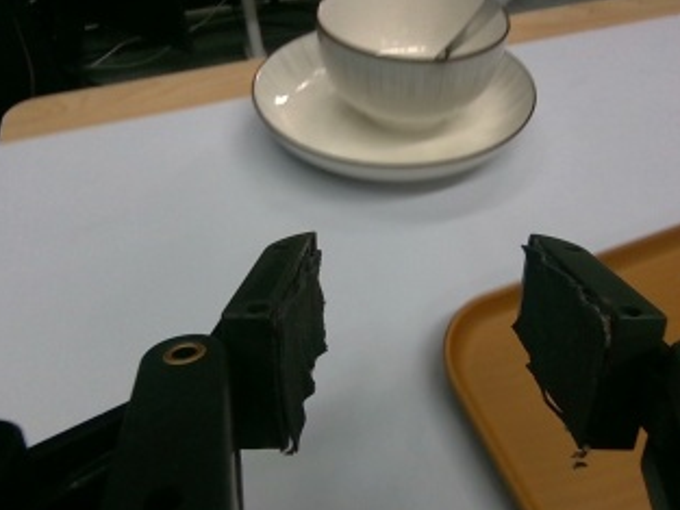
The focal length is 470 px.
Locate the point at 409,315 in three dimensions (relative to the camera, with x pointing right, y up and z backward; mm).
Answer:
(33, -29, -221)

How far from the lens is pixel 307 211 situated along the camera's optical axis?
0.272 metres

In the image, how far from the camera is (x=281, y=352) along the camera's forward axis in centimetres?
7.7

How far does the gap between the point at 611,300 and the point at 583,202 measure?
0.219 meters

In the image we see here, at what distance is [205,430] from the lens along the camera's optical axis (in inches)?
2.26

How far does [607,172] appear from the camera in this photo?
0.283 metres

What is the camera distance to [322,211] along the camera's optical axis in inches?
10.68

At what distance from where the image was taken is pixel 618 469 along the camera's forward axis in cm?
16.7

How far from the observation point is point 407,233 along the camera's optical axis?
0.842 ft

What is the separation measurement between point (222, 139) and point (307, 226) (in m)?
0.102

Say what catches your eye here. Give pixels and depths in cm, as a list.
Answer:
- thin spoon handle [461,33]: 30.4 cm
- cup [411,61]: 23.7 cm
- saucer [396,148]: 29.3 cm

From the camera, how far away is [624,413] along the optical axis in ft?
0.240

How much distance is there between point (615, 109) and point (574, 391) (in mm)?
324

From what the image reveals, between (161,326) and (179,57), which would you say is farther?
(179,57)

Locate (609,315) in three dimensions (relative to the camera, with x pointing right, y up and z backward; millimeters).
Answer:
(43, -10, -71)

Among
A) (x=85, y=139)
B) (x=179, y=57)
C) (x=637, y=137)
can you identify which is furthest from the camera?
(x=179, y=57)

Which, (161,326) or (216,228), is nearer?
(161,326)

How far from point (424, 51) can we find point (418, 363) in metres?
0.222
